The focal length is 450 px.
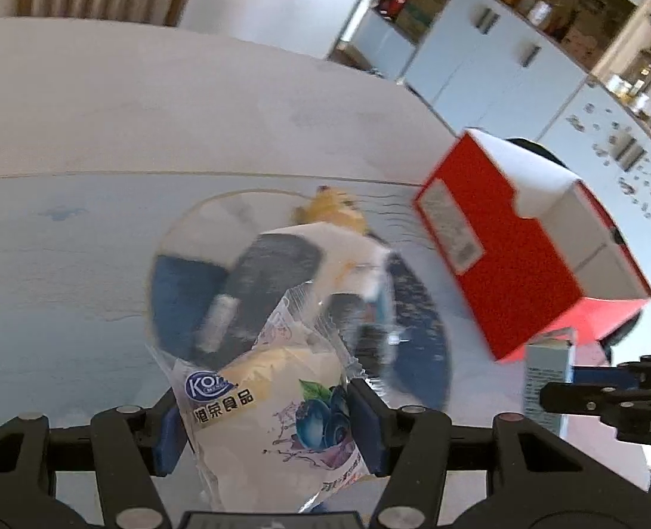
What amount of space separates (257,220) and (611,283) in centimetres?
48.5

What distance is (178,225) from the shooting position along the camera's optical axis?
0.288 m

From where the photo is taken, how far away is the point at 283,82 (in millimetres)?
504

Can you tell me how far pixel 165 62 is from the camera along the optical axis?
41.8cm

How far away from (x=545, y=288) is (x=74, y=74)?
463 mm

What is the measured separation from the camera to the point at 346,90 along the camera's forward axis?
578mm

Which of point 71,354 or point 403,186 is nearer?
point 71,354

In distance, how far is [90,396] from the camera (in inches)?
7.53

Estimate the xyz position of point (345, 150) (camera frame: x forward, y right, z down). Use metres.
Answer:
(0.463, 0.023, -0.122)

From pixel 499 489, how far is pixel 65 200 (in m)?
0.287

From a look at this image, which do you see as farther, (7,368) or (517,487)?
(7,368)

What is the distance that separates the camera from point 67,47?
0.363 meters

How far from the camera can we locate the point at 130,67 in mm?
383

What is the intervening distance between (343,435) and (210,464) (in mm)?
39

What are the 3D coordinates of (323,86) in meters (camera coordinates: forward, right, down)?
(0.549, 0.001, -0.233)

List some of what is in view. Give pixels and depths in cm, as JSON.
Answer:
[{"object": "pastry packet", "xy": [275, 420], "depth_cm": 11.7}]

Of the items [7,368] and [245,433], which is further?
[7,368]

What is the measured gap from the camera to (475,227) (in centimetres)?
40.0
